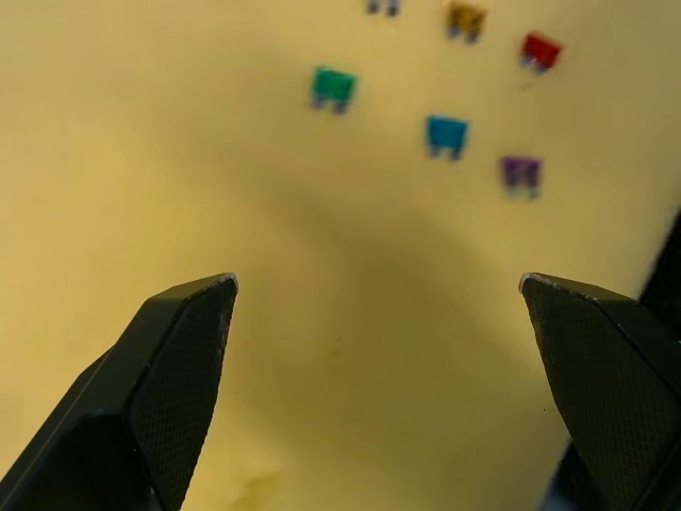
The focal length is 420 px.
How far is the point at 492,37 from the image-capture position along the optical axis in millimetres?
217

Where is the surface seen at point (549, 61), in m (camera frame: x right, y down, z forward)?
(0.108, -0.099, 0.216)

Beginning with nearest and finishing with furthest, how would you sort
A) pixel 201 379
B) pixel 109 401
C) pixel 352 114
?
1. pixel 109 401
2. pixel 201 379
3. pixel 352 114

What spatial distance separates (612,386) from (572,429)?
1.7 centimetres

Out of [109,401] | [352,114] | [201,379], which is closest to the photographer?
[109,401]

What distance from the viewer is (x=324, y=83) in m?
0.194

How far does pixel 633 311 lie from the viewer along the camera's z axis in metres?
0.072

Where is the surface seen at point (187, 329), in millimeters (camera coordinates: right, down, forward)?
(-27, 14, 73)

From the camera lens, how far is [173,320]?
0.070 meters

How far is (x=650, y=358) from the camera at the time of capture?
0.063 metres

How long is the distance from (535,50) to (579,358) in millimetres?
192

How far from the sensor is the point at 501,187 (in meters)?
0.193

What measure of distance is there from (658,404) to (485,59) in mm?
196

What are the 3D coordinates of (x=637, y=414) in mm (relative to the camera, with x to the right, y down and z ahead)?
(46, 25, 64)

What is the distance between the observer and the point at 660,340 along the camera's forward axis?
0.066 meters

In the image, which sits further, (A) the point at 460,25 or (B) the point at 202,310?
(A) the point at 460,25

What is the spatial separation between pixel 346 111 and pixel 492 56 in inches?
3.38

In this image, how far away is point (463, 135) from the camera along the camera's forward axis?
19.8 cm

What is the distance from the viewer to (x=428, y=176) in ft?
0.620

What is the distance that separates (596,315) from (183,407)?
0.244 ft

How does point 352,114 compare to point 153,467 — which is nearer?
point 153,467

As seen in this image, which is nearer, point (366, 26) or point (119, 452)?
point (119, 452)
